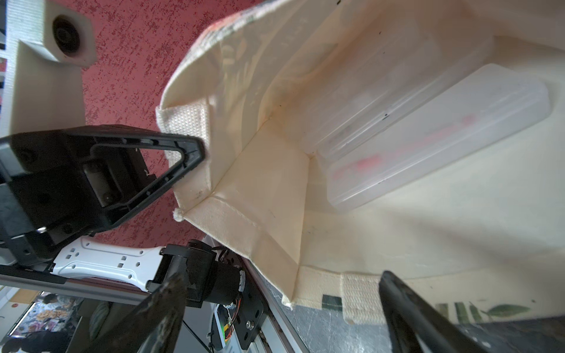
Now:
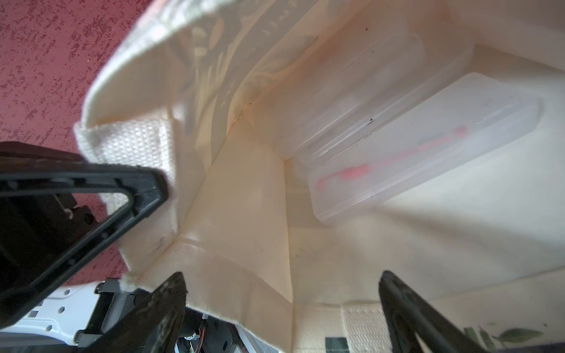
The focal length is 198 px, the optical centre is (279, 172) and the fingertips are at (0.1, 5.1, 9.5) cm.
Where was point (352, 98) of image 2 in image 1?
[368, 95]
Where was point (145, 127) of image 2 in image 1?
[192, 109]
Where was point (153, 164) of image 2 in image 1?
[196, 134]
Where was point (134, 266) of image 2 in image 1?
[182, 205]
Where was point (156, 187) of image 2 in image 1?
[197, 149]
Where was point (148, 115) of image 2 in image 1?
[194, 101]
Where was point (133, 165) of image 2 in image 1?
[185, 135]
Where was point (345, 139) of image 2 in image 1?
[362, 134]
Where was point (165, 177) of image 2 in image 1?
[203, 143]
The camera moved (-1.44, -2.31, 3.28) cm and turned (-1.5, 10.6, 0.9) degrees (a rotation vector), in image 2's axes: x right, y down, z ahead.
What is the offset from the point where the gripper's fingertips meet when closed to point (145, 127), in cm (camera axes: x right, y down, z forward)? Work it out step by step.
In image 1: (192, 109)
Lens distortion: small, but non-square pixels can throw off triangulation
Depth by eye ≈ 8.3 cm
Right of the camera = (x − centre x) × depth / focal length = (145 − 279) × 8.3 / 198 = -5.6 cm
Down from the camera = (y − centre y) × depth / focal length = (127 − 172) × 8.3 / 198 = -1.9 cm
Offset = (right, down, depth) − fingertips = (-5.6, -1.9, 8.3) − (0.1, 5.1, 9.5) = (-5.7, -7.0, -1.2) cm
Is that point where the fingertips would close? no
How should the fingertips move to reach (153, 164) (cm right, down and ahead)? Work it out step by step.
In image 1: (196, 134)
Lens distortion: small, but non-square pixels can throw off triangulation
Depth by eye ≈ 9.0 cm
Right of the camera = (x − centre x) × depth / focal length = (153 − 279) × 9.0 / 198 = -5.7 cm
Down from the camera = (y − centre y) × depth / focal length = (164 − 172) × 9.0 / 198 = -0.4 cm
Offset = (right, down, depth) − fingertips = (-5.7, -0.4, 9.0) − (0.1, 5.1, 9.5) = (-5.8, -5.5, -0.5) cm
Is that point where the fingertips would close? no
